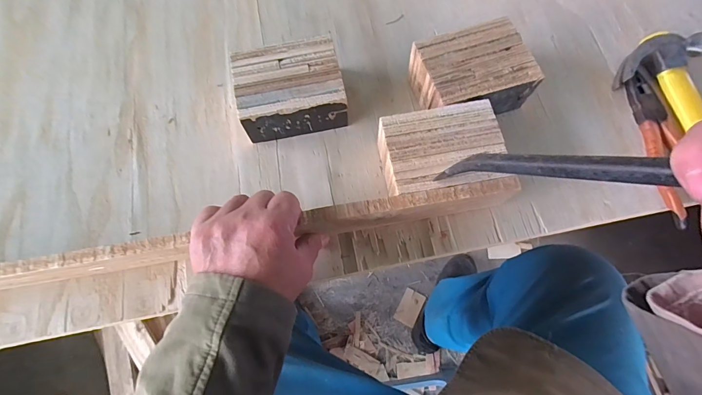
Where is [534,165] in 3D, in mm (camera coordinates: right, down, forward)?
(125, -22, 247)

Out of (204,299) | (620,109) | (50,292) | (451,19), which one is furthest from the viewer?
(451,19)

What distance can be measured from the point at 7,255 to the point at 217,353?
34.0 cm

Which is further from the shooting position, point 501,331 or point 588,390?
point 501,331

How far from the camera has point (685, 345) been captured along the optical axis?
7.75 inches

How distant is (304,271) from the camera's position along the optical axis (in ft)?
1.101

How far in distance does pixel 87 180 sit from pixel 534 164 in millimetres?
490

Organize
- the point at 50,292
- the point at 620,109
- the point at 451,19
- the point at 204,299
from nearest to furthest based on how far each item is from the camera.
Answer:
the point at 204,299
the point at 50,292
the point at 620,109
the point at 451,19

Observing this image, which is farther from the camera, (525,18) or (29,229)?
(525,18)

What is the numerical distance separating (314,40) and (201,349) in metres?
0.339

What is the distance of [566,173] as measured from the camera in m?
0.228

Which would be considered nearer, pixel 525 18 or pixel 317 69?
pixel 317 69

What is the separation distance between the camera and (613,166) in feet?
0.663

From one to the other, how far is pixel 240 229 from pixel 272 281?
0.171ft

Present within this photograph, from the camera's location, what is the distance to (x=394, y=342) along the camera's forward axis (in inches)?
38.02

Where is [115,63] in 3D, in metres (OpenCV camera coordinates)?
(-0.323, -0.184, 0.497)

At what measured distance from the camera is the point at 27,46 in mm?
514

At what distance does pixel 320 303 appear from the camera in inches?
39.65

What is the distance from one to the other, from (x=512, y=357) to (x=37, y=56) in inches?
29.50

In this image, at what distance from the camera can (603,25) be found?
0.491m

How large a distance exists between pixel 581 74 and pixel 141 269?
58.7cm

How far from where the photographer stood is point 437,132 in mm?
378

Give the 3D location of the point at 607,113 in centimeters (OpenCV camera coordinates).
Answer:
(32.0, -10.4, 45.1)
